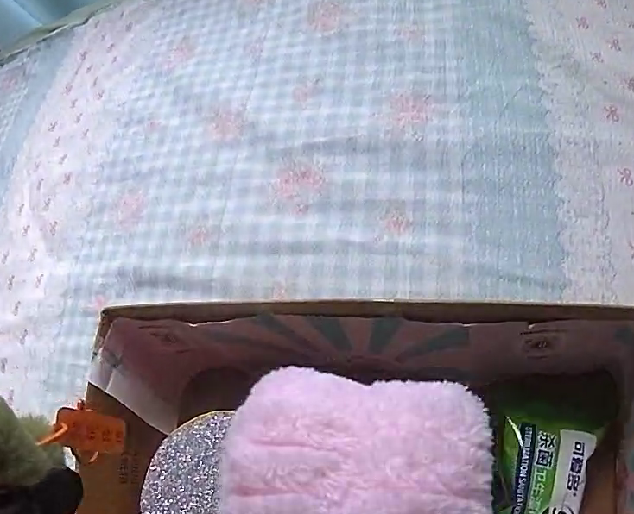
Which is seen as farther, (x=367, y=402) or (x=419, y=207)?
(x=419, y=207)

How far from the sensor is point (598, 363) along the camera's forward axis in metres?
0.269

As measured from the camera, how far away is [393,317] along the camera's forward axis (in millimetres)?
254

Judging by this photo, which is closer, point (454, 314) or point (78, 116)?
point (454, 314)

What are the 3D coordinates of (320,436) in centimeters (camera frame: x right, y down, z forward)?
(0.0, 3.3, 9.4)

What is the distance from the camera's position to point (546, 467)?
24.1 cm

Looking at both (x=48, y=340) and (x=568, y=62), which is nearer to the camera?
(x=568, y=62)

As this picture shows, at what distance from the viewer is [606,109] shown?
36.8cm

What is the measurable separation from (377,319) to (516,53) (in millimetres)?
301

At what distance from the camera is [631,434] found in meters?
0.235

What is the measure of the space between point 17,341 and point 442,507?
0.500 metres

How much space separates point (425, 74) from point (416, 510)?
1.366ft

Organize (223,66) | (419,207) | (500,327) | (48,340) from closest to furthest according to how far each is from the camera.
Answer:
(500,327) < (419,207) < (48,340) < (223,66)

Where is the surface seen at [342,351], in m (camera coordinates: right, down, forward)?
(0.015, 0.055, 0.305)

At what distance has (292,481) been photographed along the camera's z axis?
0.087 metres

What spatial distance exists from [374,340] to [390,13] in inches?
13.90

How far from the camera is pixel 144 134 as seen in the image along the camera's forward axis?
1.704 feet

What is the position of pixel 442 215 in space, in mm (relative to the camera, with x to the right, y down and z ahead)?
(88, -32, 372)

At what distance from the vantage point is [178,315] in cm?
29.4

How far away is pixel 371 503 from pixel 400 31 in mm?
469

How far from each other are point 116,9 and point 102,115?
22.2 centimetres

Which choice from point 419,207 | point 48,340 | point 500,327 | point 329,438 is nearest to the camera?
point 329,438

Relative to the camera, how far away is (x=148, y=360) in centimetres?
32.9
